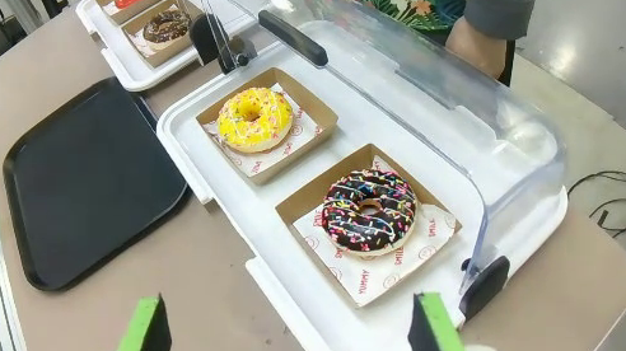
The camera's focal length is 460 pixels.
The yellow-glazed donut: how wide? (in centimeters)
9.3cm
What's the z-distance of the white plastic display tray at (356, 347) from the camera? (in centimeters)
38.6cm
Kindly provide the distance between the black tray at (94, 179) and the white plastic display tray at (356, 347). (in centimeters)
42.8cm
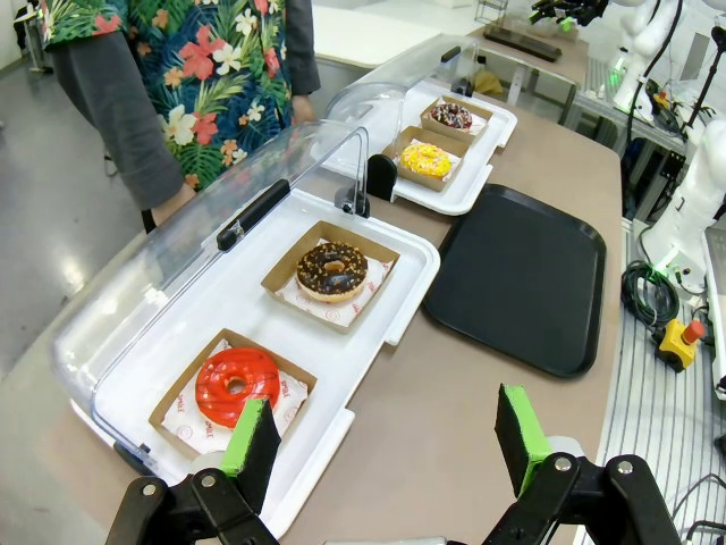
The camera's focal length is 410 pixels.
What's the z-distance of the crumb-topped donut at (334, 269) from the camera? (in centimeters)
53.5cm
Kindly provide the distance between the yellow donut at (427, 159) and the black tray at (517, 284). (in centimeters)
28.7cm
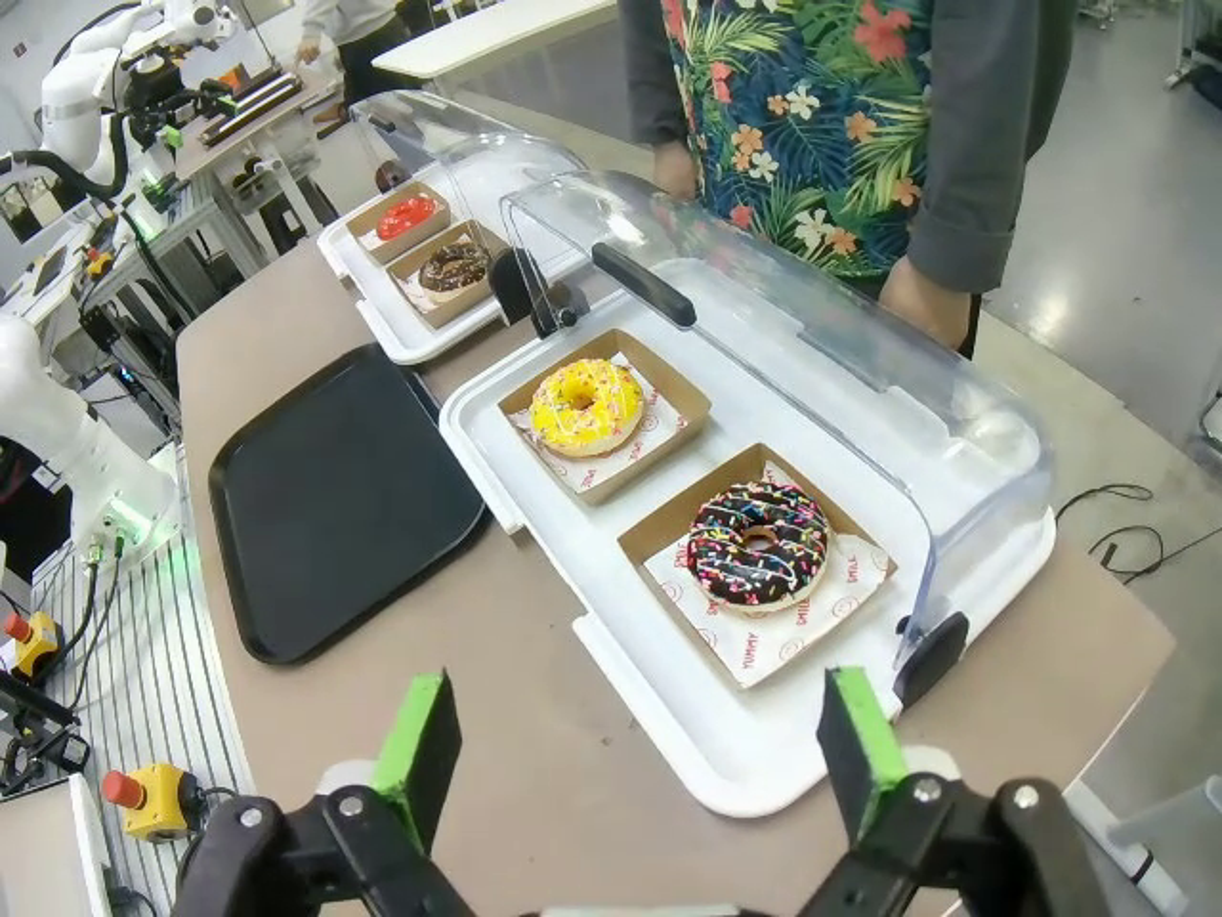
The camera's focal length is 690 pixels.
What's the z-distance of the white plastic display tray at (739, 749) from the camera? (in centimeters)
38.6cm
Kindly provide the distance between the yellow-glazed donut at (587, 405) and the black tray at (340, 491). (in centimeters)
25.7cm
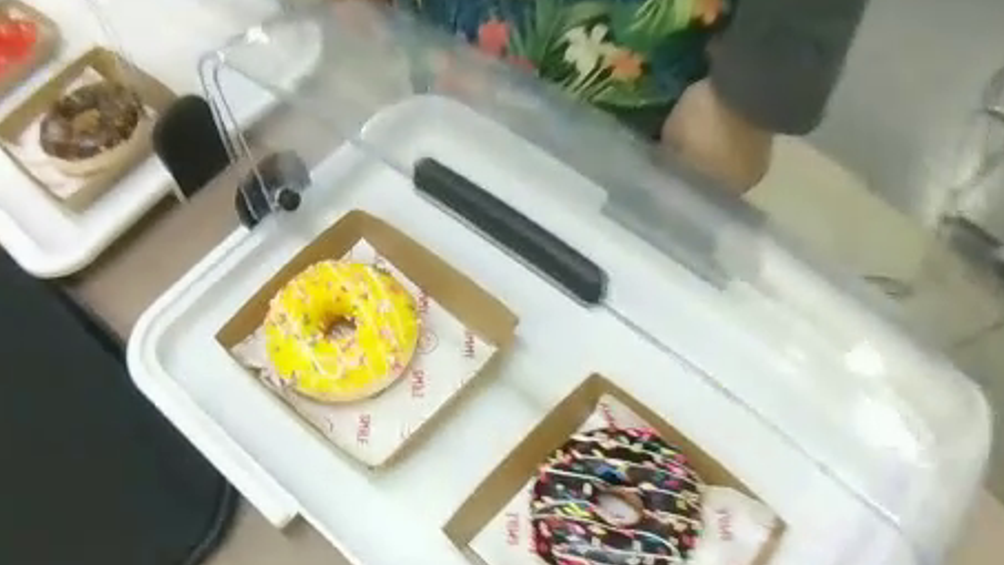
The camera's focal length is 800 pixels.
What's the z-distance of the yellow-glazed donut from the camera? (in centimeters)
49.4cm
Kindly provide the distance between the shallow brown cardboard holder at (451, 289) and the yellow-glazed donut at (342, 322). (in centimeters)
7.0cm
